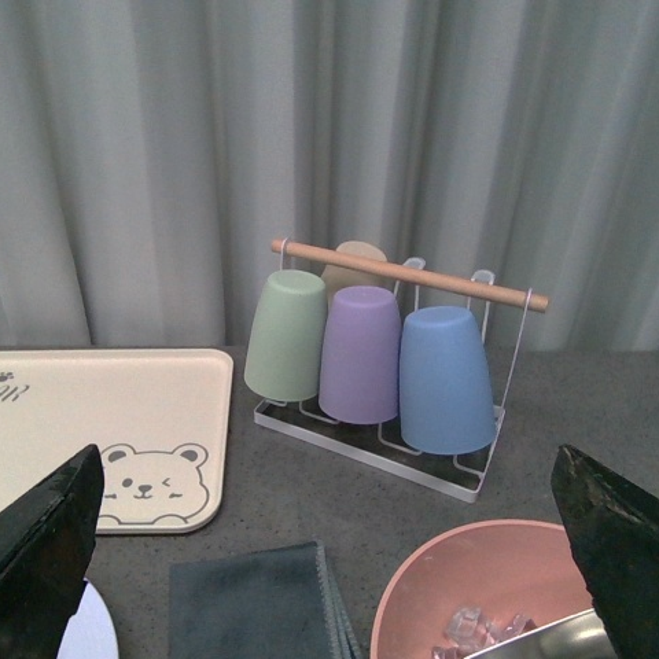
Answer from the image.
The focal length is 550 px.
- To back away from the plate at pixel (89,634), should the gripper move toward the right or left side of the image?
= right
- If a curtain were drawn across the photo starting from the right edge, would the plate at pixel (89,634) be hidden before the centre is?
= no
